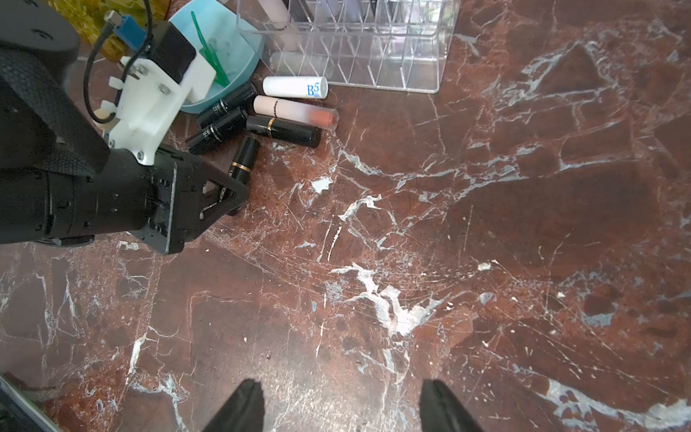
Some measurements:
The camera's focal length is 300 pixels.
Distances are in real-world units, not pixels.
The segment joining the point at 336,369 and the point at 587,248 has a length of 21.2 cm.
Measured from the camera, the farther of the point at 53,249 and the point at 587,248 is the point at 53,249.
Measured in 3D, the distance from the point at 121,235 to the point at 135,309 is 8.9 cm.
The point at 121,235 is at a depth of 36.1 cm.
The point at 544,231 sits 22.9 cm from the camera.
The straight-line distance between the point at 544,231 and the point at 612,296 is 5.7 cm.
